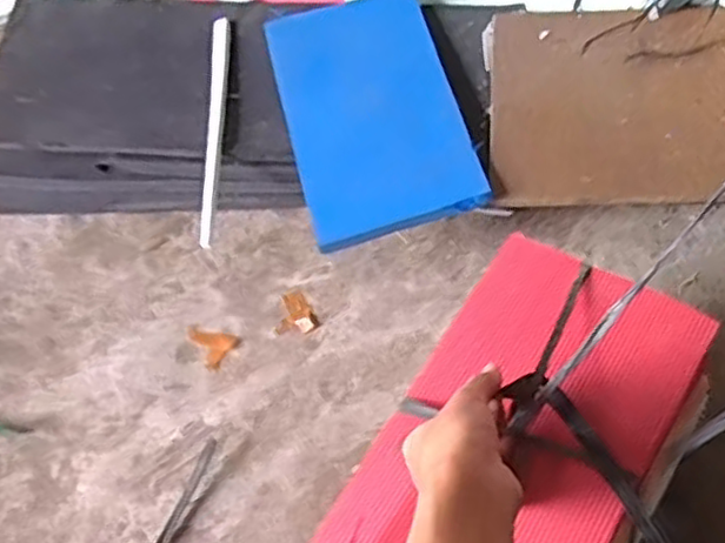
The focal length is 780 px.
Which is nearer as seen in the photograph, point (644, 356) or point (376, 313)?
point (644, 356)

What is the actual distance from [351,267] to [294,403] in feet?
0.46

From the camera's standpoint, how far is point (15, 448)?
0.73 metres

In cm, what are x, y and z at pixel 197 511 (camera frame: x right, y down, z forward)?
(-12.5, 19.1, 65.0)

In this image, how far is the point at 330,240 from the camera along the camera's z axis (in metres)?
0.66

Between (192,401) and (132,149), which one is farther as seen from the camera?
(132,149)

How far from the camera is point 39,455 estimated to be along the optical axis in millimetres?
722

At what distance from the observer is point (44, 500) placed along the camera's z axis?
69.6 cm

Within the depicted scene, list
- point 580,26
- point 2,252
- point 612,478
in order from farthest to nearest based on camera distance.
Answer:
point 2,252
point 580,26
point 612,478

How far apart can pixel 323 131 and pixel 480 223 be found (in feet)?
0.53

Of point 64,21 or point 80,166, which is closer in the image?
point 80,166

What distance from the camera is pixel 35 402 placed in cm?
75.1

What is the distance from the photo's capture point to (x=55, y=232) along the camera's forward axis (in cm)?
84.2

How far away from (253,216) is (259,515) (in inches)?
11.47

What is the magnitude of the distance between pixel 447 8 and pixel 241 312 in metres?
0.37

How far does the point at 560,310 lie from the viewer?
489 millimetres

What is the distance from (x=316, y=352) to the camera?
0.70 m

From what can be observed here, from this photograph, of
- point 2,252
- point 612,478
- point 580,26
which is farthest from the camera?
point 2,252

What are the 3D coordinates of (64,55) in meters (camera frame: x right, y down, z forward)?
(-0.273, -0.204, 0.856)

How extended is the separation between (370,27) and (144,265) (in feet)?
1.02

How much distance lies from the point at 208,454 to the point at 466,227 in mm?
299

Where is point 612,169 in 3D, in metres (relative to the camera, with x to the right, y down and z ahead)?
(0.212, -0.088, 0.642)

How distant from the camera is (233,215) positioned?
2.632 feet
